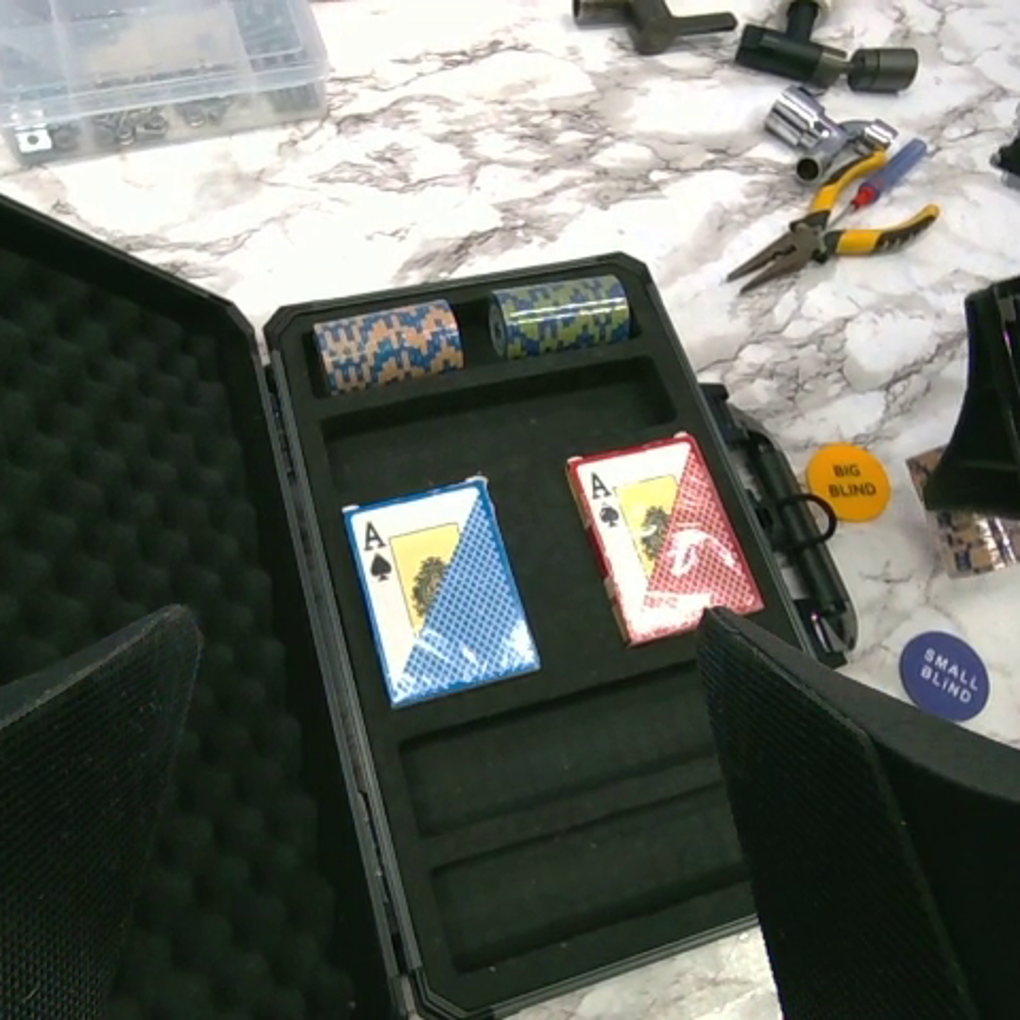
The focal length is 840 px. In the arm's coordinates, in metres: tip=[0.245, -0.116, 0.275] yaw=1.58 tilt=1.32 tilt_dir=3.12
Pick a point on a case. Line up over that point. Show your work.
Case: pixel (491, 848)
Going straight down, the gripper lands at: (413, 787)
Gap right in the picture ≈ 0.032 m
Gap up in the picture ≈ -0.023 m
Picture right, in the arm's axes = (cos(yaw), sin(yaw)) = (cos(1.58), sin(1.58)) = (-0.009, 1.000)
Picture up, in the arm's axes = (-sin(yaw), cos(yaw)) = (-1.000, -0.009)
Move = gap right × picture right + gap up × picture up = 0.032 × (-0.009, 1.000) + (-0.023) × (-1.000, -0.009) = (0.023, 0.032) m
Target = tip + move = (0.245, -0.116) + (0.023, 0.032) = (0.268, -0.084) m
Length of the move = √(0.023² + 0.032²) = 0.039 m
Lined up already (within 0.02 m)? 0.039 ≥ 0.02, so no
